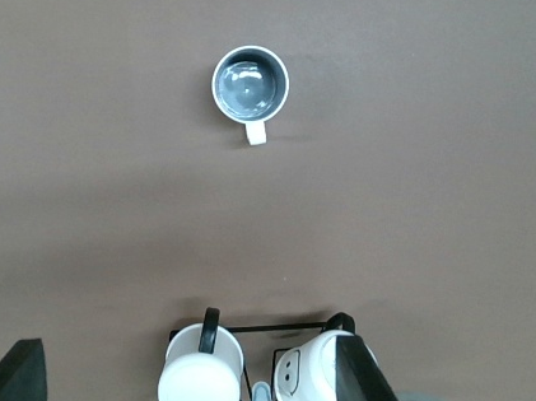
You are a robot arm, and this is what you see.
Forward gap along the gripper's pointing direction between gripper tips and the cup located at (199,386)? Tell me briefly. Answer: 32 cm forward.
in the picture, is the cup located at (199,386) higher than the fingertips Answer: No.
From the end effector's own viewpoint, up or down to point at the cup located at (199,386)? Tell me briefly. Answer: Direction: down.
